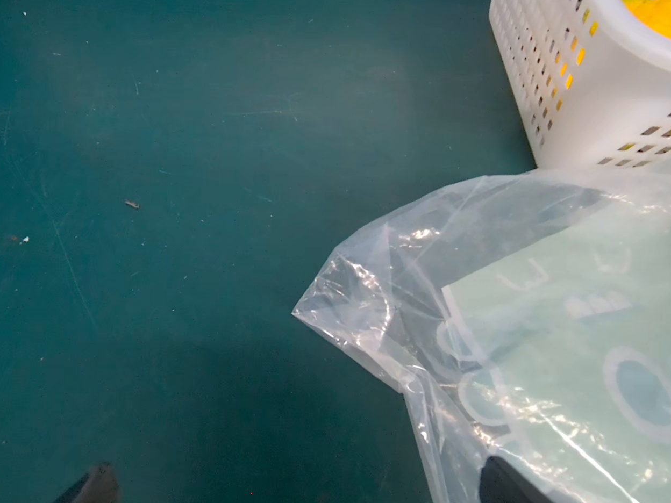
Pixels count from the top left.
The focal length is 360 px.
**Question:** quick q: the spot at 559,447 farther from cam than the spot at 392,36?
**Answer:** nope

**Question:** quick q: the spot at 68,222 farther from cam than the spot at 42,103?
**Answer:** nope

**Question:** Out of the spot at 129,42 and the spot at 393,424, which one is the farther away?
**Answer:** spot at 129,42

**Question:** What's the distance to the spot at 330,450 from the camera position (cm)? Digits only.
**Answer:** 16.2

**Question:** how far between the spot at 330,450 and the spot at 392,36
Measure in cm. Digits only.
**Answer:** 28.9

